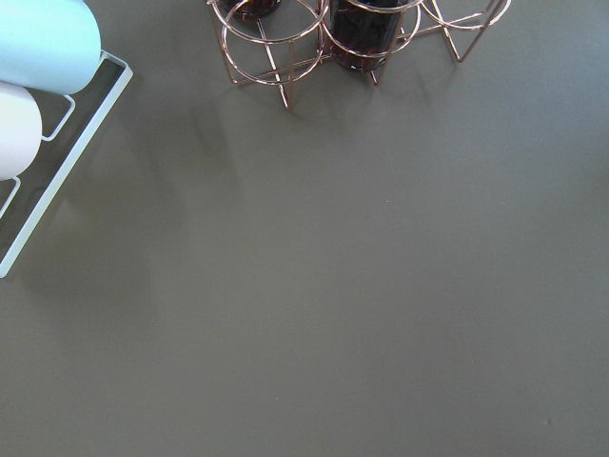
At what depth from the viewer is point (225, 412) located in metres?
0.381

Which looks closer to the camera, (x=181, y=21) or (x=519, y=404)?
(x=519, y=404)

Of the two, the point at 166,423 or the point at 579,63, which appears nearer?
the point at 166,423

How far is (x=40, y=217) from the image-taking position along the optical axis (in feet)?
1.327

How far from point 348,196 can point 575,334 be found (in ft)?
0.787

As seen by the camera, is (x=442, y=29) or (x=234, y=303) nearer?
(x=234, y=303)

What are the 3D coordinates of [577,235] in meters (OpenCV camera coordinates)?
(0.256, 0.004, 0.415)

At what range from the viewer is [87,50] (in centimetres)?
33.2

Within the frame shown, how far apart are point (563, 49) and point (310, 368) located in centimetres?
40.4

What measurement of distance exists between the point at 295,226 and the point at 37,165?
245 mm

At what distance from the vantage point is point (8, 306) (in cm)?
39.0

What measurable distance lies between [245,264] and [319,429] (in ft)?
0.515

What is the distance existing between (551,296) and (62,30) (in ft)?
1.496

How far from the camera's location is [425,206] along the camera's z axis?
41.6cm

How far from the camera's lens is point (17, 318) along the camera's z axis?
38.9cm

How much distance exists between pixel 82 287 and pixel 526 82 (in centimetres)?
46.6

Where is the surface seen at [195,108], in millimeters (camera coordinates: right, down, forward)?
(-105, -118, 426)

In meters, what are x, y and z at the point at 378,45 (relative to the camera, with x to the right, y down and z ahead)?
(0.063, -0.159, 0.379)

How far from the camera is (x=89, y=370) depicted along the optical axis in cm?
38.3

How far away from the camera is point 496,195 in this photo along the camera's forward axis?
41.9 cm

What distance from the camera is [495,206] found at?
41.7 centimetres
